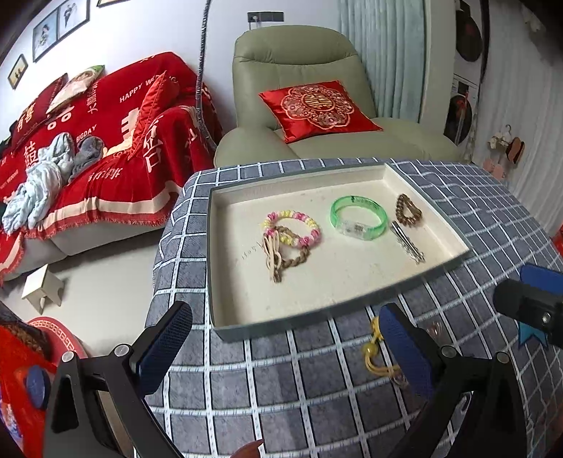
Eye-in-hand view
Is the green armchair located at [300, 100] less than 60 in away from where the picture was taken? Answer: yes
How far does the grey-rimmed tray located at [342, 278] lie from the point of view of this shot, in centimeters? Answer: It's 21.6 cm away.
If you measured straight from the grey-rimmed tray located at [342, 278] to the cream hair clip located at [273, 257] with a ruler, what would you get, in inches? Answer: ~2.9 in
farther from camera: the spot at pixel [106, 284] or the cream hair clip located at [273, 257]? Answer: The farther one is the spot at pixel [106, 284].
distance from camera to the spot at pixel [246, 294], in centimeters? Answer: Looks like 21.0 cm.
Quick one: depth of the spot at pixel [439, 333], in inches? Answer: 6.2 in.
